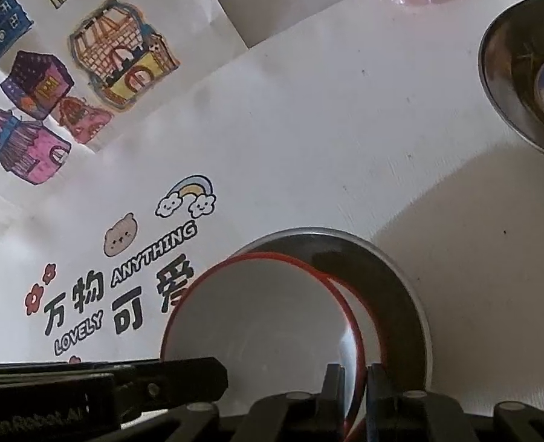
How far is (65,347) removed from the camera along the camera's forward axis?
0.34m

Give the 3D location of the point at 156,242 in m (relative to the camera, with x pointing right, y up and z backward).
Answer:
(-0.088, -0.015, -0.333)

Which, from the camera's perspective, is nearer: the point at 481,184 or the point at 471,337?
the point at 471,337

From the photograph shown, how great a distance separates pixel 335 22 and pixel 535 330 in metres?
0.30

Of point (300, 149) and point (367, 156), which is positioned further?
point (300, 149)

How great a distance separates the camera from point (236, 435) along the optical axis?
2.99 inches

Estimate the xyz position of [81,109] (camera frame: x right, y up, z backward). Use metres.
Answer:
(-0.188, 0.109, -0.400)

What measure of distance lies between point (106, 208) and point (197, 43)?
6.56 inches

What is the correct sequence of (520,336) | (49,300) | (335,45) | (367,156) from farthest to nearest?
1. (49,300)
2. (335,45)
3. (367,156)
4. (520,336)

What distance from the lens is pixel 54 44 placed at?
13.56 inches

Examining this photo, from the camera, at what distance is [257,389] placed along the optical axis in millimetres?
163

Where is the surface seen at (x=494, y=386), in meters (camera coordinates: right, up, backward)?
(0.102, -0.077, -0.179)

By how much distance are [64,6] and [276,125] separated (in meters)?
0.22

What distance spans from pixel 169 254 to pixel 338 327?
0.20 meters

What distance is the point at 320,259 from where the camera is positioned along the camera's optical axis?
0.634ft

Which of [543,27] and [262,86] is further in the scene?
[262,86]

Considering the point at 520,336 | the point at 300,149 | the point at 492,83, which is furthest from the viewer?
the point at 300,149

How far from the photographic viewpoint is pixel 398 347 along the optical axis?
0.15 m

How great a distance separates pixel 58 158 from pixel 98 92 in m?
0.10

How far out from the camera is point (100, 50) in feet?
1.19

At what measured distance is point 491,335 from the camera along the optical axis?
19.1 centimetres

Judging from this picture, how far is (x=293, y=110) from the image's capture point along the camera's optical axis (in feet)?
1.08

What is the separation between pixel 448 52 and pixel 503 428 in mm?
281
